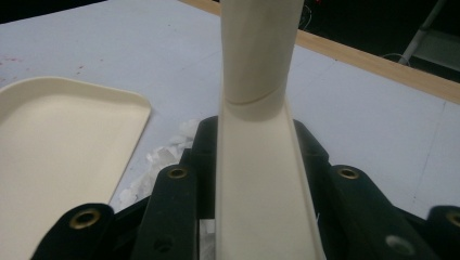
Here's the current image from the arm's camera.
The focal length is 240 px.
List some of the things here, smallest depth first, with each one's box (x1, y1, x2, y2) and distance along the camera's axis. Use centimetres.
- cream plastic tray: [216, 101, 323, 260]; 8.2 cm
- cream plastic tray: [0, 78, 151, 259]; 18.3 cm

